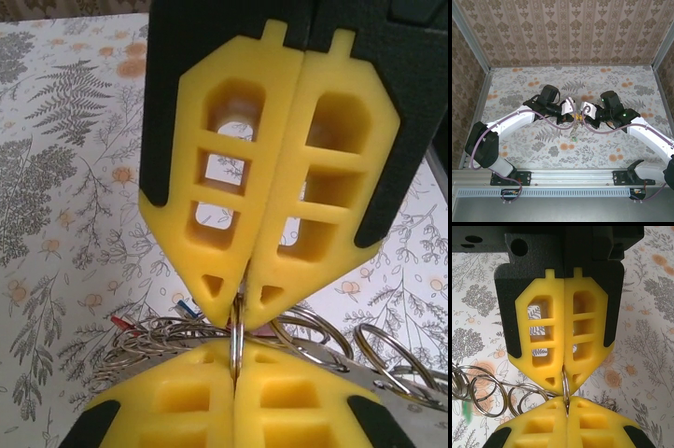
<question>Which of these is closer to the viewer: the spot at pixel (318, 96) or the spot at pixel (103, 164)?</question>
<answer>the spot at pixel (318, 96)</answer>
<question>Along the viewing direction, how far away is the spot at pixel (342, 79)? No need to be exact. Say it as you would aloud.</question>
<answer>sixty-two millimetres</answer>
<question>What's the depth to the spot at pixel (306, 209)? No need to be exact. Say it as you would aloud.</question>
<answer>seventy-four millimetres</answer>
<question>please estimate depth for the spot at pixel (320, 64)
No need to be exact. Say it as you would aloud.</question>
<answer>sixty-one millimetres</answer>
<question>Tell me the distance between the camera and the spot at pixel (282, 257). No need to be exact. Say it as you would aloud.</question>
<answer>seventy-nine millimetres</answer>
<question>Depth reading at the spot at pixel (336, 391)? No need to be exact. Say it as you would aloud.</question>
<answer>sixty-six millimetres</answer>
